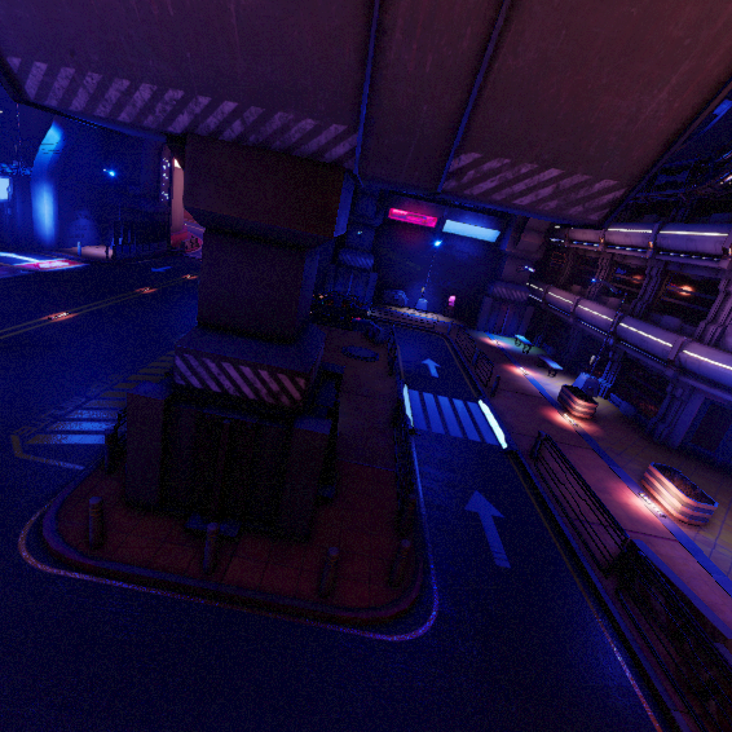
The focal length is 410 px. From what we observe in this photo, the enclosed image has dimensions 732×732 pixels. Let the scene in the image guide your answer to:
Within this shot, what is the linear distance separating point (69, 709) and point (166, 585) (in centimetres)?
207

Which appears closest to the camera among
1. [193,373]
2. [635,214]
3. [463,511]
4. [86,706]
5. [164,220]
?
[86,706]

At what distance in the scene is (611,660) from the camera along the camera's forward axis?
8138mm

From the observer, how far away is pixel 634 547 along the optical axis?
10.0 meters

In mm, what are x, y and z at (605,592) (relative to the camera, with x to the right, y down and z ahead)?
(5426, 5146, 9532)

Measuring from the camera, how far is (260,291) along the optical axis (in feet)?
26.6

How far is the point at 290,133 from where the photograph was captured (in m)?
6.57

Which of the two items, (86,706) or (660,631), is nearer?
(86,706)

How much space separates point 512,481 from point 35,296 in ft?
76.6

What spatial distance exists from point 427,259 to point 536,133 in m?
31.0

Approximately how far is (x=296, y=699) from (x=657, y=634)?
7.08m

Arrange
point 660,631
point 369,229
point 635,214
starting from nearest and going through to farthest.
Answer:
point 660,631, point 635,214, point 369,229

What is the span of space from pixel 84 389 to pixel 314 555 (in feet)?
31.8

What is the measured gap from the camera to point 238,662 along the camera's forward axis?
6.51 meters

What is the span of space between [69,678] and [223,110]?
28.6 ft

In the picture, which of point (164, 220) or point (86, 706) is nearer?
point (86, 706)

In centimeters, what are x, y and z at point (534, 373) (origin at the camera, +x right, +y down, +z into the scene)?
(1031, 44, 2570)

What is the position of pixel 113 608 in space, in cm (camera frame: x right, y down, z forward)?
(-429, 411, 685)

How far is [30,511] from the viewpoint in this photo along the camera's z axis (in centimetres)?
828

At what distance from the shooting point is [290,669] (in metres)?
6.61

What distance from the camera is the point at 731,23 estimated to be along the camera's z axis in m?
4.61

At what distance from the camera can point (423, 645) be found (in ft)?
24.7
